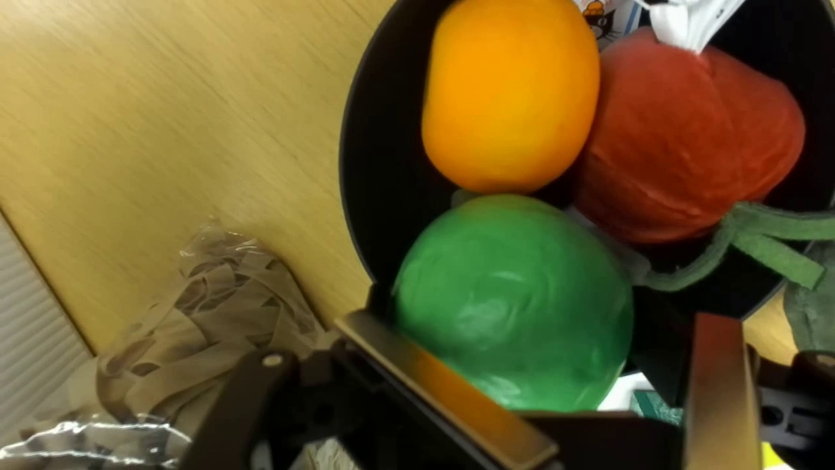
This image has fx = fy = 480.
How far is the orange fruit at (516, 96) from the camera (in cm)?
15.6
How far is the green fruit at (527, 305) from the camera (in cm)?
13.5
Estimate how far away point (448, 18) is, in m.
0.15
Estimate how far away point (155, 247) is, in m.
0.27
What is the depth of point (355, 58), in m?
0.22
